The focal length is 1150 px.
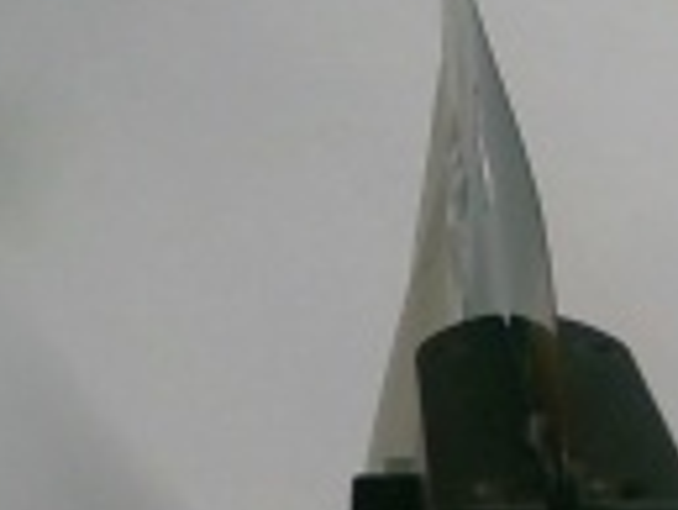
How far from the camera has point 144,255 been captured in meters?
0.412

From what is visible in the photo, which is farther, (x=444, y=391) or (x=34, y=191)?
(x=34, y=191)

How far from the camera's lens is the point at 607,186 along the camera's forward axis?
1.460 ft

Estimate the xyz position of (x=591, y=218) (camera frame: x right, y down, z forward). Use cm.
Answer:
(9.7, -1.4, 43.4)

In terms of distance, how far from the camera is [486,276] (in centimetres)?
11.9

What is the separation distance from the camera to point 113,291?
0.401m

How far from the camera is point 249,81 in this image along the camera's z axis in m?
0.472

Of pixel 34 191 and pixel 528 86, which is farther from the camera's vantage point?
pixel 528 86

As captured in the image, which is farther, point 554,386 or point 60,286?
point 60,286

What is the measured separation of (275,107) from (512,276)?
1.162 ft

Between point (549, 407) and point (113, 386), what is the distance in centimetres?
30.2

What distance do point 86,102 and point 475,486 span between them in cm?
39.8

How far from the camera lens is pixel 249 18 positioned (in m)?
0.495

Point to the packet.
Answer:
(480, 202)

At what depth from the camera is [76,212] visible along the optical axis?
42.3cm

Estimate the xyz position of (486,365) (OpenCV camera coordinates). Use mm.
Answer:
(13, 10, 102)

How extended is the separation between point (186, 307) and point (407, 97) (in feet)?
0.445

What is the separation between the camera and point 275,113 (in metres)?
0.461
